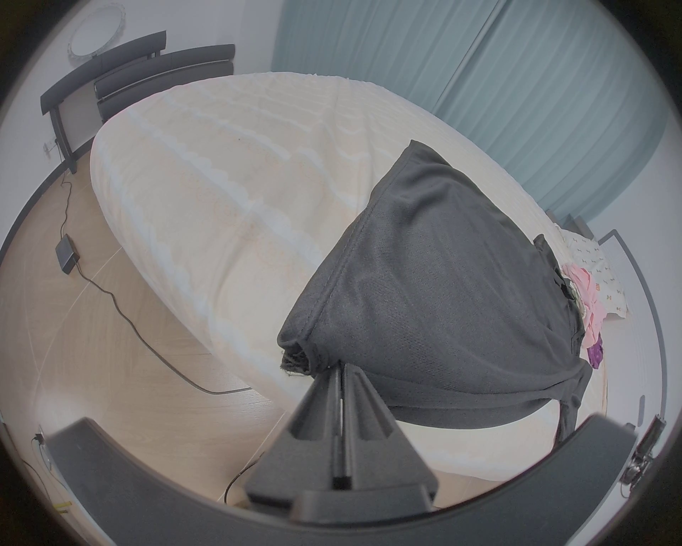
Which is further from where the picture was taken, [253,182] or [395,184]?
[395,184]

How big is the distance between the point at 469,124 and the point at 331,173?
160.5 centimetres

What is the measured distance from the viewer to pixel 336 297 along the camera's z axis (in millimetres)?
106

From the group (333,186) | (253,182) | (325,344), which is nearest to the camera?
(325,344)

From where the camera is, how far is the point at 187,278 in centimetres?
10.0

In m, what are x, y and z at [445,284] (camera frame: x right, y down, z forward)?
(0.091, 0.010, 0.145)

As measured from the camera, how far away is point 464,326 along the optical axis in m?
0.132

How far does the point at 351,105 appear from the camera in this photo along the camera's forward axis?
349 millimetres

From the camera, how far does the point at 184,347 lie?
383mm

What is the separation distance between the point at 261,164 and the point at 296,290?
0.426 feet

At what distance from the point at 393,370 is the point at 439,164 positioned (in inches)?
12.77

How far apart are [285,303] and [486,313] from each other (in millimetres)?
181

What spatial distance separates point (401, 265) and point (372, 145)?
0.212 m

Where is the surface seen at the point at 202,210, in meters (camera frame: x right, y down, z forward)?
(-0.104, -0.047, 0.115)

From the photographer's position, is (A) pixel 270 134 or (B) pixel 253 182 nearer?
(B) pixel 253 182

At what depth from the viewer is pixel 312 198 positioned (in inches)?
5.69

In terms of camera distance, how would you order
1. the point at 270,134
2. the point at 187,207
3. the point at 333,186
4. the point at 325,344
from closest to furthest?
the point at 325,344 → the point at 187,207 → the point at 333,186 → the point at 270,134

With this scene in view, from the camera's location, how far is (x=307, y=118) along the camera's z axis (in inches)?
9.13

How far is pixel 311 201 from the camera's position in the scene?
142 millimetres

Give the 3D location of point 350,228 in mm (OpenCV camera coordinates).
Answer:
(8, -35, 141)

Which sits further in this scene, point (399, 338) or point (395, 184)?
point (395, 184)

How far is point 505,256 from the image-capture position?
0.685 ft

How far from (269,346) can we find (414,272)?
0.377ft
